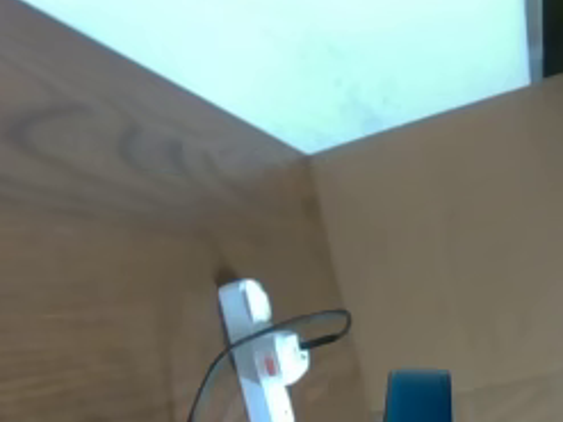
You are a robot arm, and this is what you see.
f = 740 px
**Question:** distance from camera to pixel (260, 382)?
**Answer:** The camera is 27.2 in from pixel (260, 382).

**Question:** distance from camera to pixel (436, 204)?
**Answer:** The camera is 42.1 in from pixel (436, 204).

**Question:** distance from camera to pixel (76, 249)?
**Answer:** The camera is 21.3 in from pixel (76, 249).

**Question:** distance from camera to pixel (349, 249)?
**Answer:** The camera is 43.8 in from pixel (349, 249).

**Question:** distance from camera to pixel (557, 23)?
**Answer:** The camera is 40.6 in from pixel (557, 23).

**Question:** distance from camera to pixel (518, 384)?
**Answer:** The camera is 39.2 in from pixel (518, 384).

